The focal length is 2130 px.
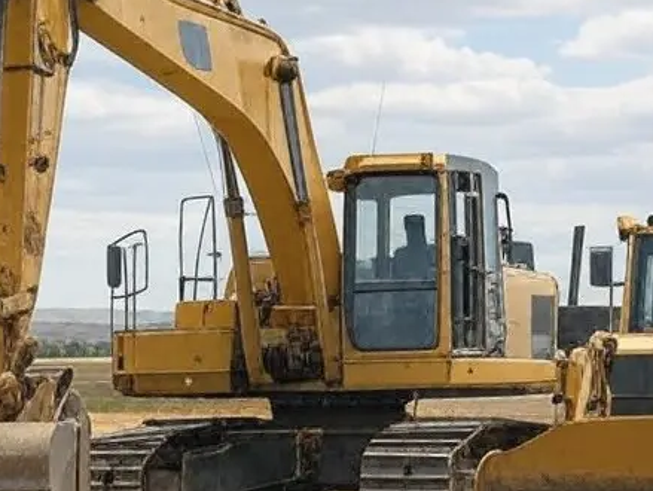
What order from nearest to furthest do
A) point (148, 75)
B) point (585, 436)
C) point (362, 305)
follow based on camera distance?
point (585, 436)
point (148, 75)
point (362, 305)

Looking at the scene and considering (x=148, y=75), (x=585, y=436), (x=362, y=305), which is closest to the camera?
(x=585, y=436)

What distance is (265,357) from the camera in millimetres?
20885

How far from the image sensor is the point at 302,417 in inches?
849

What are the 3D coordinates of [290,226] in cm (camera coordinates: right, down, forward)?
(-34, -18, 2046)

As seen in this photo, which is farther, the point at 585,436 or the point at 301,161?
the point at 301,161

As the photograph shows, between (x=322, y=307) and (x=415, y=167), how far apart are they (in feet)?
5.32

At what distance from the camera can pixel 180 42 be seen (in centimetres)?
1755

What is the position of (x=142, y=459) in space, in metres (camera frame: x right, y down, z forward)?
(-1.72, 1.99, 19.79)

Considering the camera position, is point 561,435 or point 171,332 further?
point 171,332

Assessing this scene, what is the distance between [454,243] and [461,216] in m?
0.31

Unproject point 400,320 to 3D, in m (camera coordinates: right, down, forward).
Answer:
(0.72, 0.72, 20.53)

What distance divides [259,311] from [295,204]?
4.40 ft

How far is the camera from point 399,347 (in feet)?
67.1

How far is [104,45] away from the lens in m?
16.4

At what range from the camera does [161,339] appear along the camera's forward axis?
2120 centimetres

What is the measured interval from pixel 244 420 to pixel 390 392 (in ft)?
6.51

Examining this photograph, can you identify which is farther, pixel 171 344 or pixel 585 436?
pixel 171 344

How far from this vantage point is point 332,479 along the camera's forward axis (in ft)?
70.6

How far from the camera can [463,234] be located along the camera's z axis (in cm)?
2062

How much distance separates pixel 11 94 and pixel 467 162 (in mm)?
7786

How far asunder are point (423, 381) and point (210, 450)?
2218 millimetres

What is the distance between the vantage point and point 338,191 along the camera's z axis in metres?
20.8
